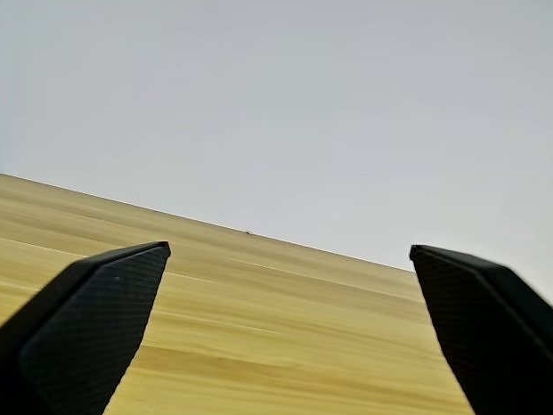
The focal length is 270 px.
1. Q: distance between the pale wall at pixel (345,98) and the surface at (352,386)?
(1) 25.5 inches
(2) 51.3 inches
1
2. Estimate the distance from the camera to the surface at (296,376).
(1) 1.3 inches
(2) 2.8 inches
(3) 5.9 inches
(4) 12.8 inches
4
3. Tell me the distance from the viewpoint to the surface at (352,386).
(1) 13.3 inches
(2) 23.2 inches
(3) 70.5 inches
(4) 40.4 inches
1
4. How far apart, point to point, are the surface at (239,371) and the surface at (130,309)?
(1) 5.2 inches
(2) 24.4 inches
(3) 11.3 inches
3
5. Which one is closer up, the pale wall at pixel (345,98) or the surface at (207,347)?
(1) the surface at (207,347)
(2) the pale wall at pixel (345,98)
1
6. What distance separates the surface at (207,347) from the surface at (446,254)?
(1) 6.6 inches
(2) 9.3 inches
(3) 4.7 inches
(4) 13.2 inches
4
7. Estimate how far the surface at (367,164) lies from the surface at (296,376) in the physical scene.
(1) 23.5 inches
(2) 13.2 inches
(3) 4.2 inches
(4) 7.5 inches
1
